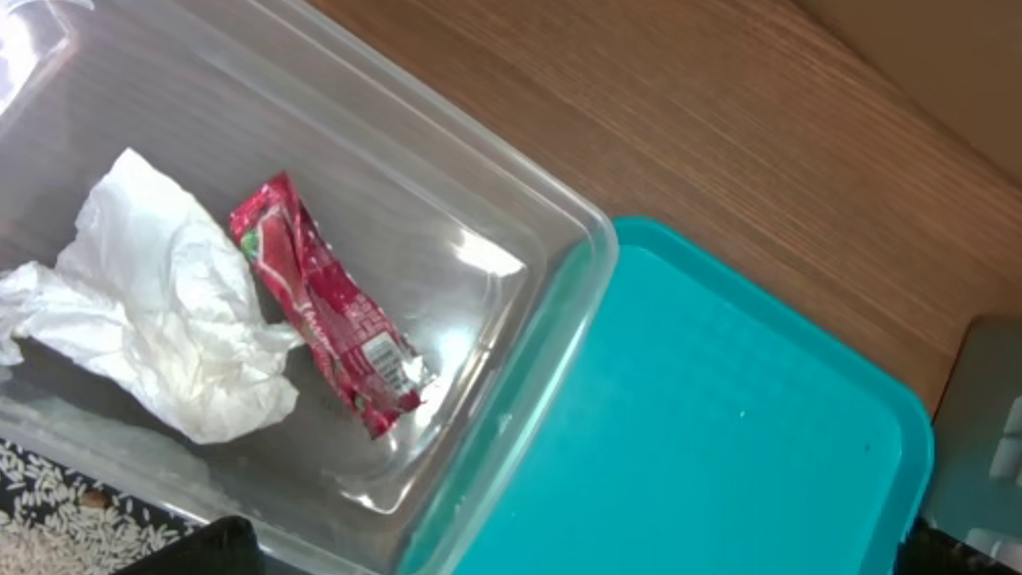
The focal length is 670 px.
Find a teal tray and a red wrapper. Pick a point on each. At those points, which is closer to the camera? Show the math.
Teal tray: pixel (682, 555), depth ~ 40.9 cm
Red wrapper: pixel (368, 361), depth ~ 32.1 cm
Comparison: 32.1 < 40.9
Answer: red wrapper
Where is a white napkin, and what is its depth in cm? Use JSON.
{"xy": [141, 306], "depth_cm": 28.6}
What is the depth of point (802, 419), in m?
0.444
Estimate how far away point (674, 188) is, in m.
0.426
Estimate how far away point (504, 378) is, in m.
0.368
